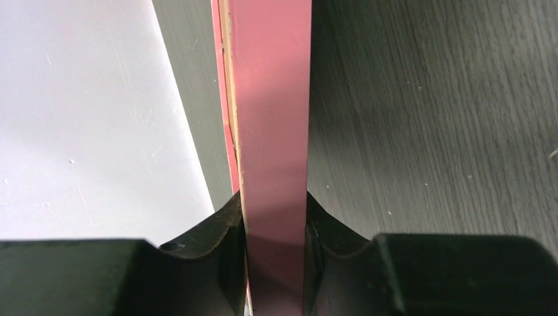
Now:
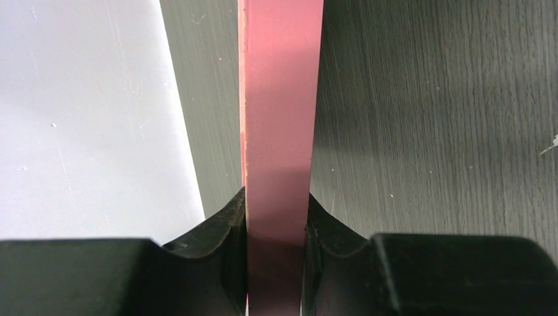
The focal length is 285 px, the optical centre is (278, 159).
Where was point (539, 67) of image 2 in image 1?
[531, 50]
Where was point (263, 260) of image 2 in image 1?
moved
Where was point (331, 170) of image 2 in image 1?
[327, 187]
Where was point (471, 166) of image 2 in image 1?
[470, 176]
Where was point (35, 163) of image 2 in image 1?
[56, 199]
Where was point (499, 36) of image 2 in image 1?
[477, 19]
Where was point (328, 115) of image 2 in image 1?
[315, 128]
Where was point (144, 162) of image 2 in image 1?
[159, 188]
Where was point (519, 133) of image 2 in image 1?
[520, 132]
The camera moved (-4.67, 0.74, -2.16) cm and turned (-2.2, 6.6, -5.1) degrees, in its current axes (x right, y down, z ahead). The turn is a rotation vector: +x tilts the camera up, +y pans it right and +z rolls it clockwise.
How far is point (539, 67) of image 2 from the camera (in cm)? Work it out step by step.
Match in image 1: (531, 50)
Lens distortion: small
Without the rotation = (531, 50) rotated by (2.2, -6.6, 5.1) degrees = (488, 68)
Shift in x = 488 − 539 = -51 px
Pixels from centre = 488 − 278 = 210 px
Depth = (focal length × move right − pixels from centre × move ahead) / shift = (285 × (-4.67) − 210 × (-2.16)) / (-51) = (-1330.95 − (-453.6)) / (-51) = -877.35 / (-51) = 17.2 cm
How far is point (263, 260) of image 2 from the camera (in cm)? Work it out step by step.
Match in image 1: it moved, so can't triangulate
Depth ≈ 10.2 cm
